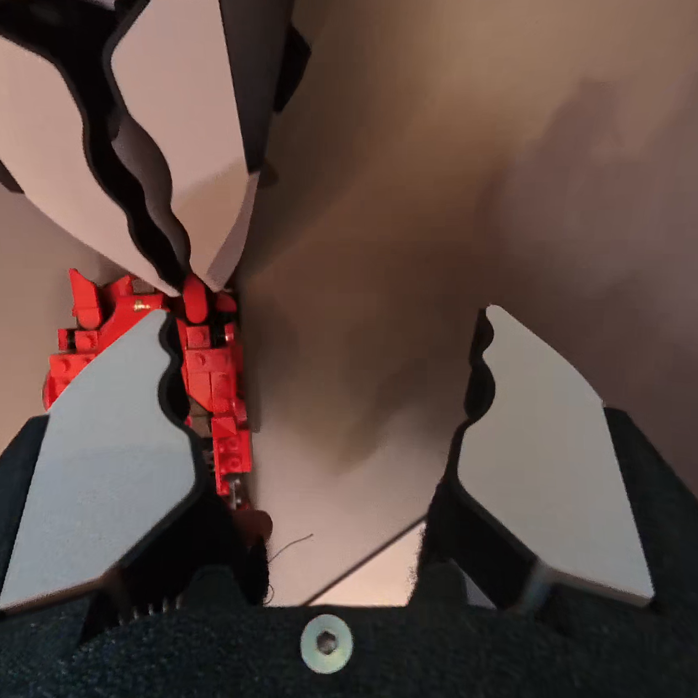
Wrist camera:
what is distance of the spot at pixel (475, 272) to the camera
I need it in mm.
approximately 179 mm
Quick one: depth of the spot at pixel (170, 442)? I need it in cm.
approximately 7.9 cm
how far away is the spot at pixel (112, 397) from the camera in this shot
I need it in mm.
approximately 89 mm
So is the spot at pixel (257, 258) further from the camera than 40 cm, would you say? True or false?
false
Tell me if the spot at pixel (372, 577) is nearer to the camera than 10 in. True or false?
true
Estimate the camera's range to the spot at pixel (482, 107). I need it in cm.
approximately 16.9 cm
